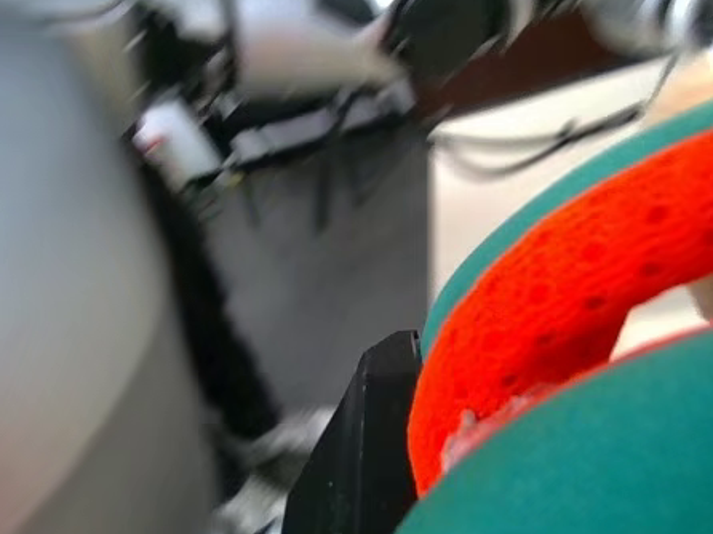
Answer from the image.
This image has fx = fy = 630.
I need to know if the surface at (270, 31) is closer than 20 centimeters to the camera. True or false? False.
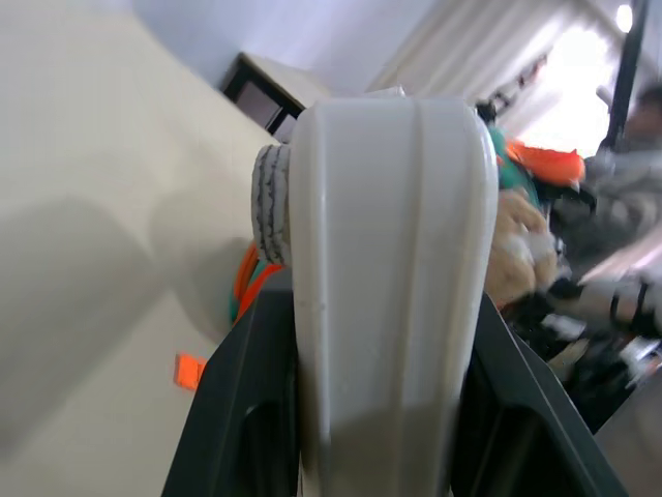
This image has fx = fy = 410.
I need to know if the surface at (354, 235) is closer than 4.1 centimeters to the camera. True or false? False.
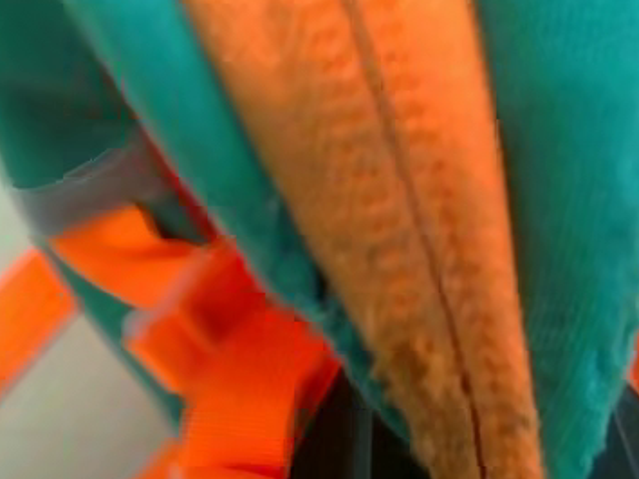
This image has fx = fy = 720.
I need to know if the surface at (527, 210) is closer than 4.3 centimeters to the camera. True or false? False.
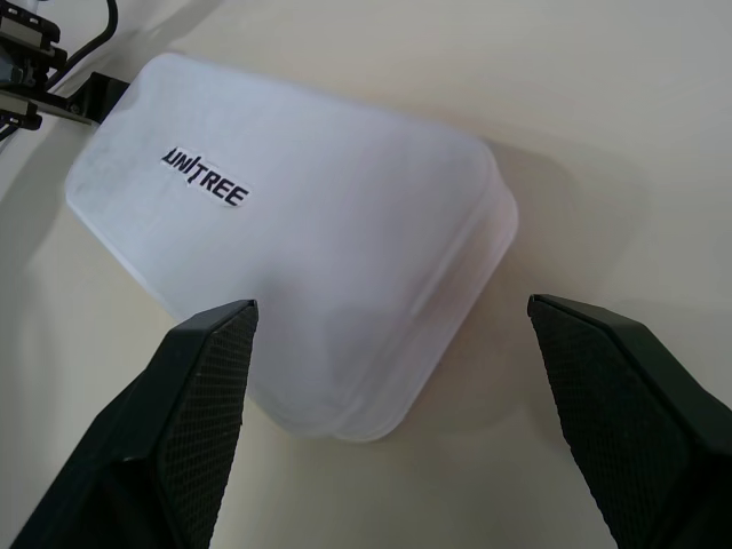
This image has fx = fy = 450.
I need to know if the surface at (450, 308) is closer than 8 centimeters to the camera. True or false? False.
